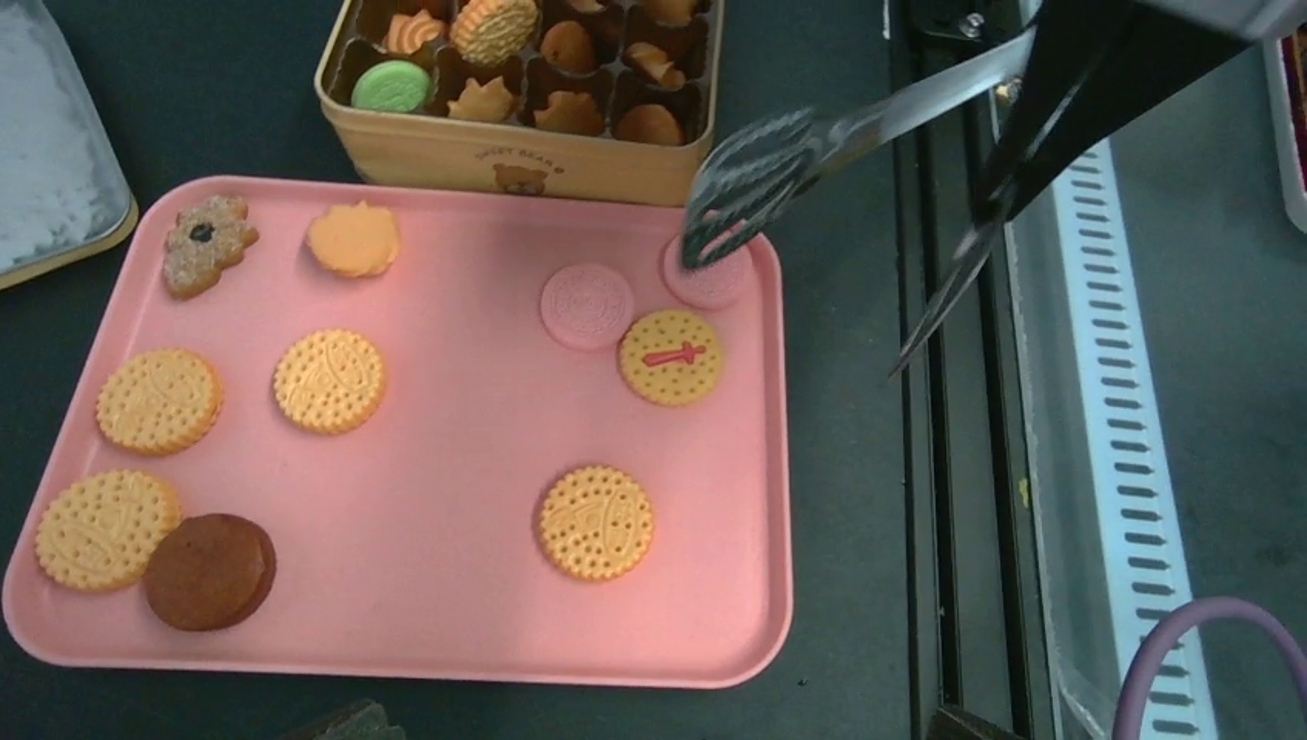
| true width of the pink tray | 30.6cm |
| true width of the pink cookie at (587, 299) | 4.3cm |
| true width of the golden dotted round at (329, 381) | 4.6cm |
